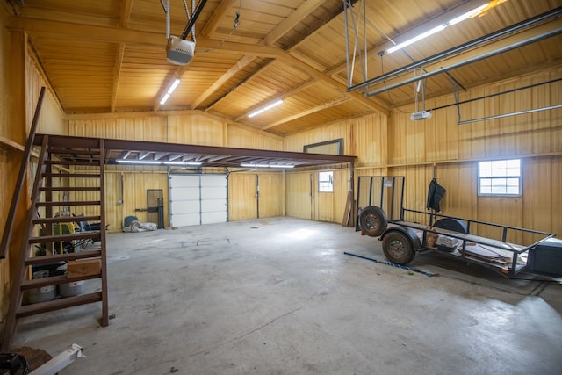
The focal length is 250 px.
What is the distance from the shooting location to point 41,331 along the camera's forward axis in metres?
3.44

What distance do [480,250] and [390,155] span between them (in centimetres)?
571

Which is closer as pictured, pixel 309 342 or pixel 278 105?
pixel 309 342

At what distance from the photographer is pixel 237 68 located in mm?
8109

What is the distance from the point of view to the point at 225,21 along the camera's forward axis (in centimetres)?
601

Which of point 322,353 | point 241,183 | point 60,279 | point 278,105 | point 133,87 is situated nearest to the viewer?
point 322,353

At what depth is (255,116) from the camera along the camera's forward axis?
43.7ft

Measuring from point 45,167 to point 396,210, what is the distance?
10389mm

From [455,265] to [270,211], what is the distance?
1074cm

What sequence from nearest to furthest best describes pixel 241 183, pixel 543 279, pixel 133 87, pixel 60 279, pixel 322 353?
pixel 322 353 < pixel 60 279 < pixel 543 279 < pixel 133 87 < pixel 241 183

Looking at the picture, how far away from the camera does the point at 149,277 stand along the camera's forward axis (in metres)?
5.43

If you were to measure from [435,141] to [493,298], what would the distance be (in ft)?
19.6

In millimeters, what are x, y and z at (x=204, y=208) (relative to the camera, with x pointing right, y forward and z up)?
(-4139, 13320, -1135)

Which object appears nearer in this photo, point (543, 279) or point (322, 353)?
point (322, 353)

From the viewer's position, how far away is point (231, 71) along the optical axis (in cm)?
840

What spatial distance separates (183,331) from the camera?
3371mm

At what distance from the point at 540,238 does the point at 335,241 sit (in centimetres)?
553

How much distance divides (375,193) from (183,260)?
741 centimetres

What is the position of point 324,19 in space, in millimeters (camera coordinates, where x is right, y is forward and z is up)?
(1105, 6289, 4265)

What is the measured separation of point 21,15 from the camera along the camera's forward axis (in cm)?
448

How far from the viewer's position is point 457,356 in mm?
2828

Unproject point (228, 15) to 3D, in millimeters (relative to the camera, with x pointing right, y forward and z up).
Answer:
(-1214, 5746, 3999)

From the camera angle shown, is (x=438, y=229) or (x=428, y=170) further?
(x=428, y=170)
